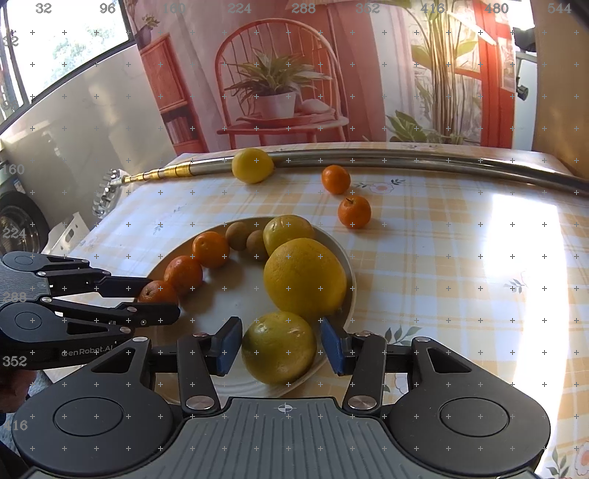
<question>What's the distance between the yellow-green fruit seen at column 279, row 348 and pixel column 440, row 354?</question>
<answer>around 0.076 metres</answer>
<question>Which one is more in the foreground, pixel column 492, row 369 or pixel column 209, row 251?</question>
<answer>pixel column 492, row 369</answer>
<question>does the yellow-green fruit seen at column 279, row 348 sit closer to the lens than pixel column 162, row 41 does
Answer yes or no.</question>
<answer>yes</answer>
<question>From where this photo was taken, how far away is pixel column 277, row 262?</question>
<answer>around 0.190 metres</answer>
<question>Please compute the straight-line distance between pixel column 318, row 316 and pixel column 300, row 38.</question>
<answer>around 0.759 metres</answer>
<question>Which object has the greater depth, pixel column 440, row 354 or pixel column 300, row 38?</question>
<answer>pixel column 300, row 38</answer>
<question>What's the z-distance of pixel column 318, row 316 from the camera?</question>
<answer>around 0.180 metres</answer>
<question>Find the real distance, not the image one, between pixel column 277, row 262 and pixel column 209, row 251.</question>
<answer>around 0.091 metres</answer>
